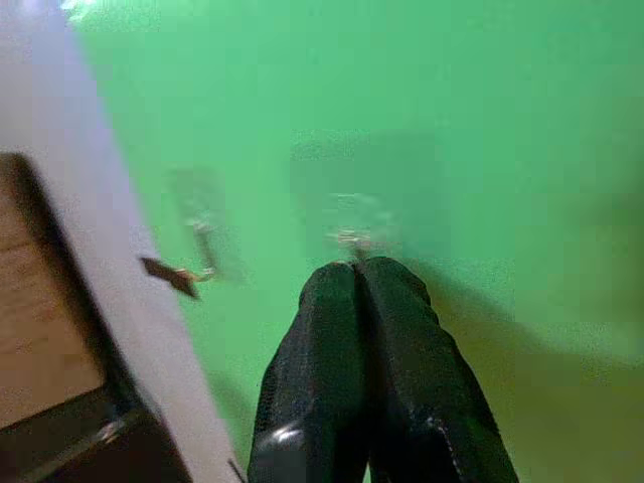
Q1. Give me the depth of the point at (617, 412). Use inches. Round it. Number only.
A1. 3

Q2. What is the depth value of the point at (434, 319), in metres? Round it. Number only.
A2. 0.08

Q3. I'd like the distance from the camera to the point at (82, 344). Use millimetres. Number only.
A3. 635

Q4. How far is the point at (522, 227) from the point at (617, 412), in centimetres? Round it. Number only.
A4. 4

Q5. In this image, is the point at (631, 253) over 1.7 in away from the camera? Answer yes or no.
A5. yes

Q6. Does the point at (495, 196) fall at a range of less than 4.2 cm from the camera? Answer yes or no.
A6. no

